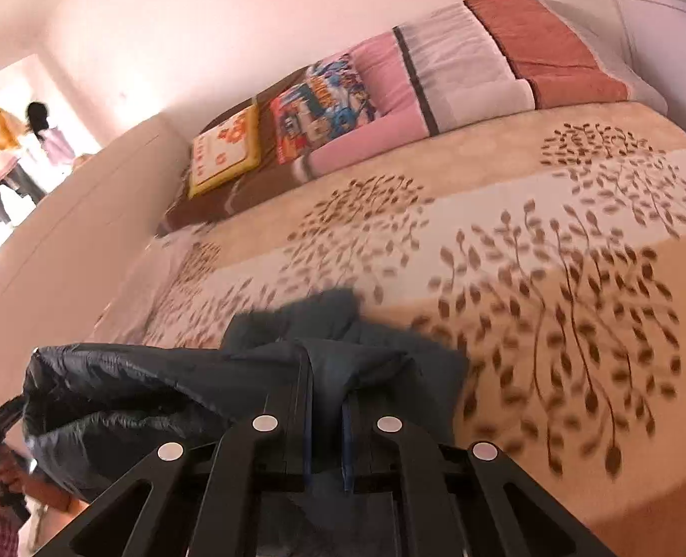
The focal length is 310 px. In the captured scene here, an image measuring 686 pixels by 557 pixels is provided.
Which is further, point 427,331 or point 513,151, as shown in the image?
point 513,151

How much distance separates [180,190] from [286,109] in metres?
0.625

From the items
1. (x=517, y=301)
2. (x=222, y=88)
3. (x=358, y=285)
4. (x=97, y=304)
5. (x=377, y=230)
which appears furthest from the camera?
(x=222, y=88)

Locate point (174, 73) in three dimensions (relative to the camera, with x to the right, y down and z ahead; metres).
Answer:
(-0.858, -1.094, 1.180)

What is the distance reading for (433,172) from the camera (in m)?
0.639

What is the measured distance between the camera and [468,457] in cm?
6.7

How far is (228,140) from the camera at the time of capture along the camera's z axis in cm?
108.3

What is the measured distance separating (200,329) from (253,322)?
23.0 centimetres

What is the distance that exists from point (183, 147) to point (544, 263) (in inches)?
68.40

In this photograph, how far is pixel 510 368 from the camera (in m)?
0.303

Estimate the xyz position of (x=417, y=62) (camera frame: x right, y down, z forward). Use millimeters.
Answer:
(257, -720, 824)

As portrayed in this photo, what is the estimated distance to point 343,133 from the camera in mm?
879

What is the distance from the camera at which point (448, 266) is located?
0.447 m

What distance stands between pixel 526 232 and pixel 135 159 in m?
1.576

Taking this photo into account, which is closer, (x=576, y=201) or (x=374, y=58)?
(x=576, y=201)

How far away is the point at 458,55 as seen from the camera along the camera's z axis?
75.6cm

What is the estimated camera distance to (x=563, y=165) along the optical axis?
464mm

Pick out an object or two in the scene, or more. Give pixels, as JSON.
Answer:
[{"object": "jacket", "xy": [166, 387]}]
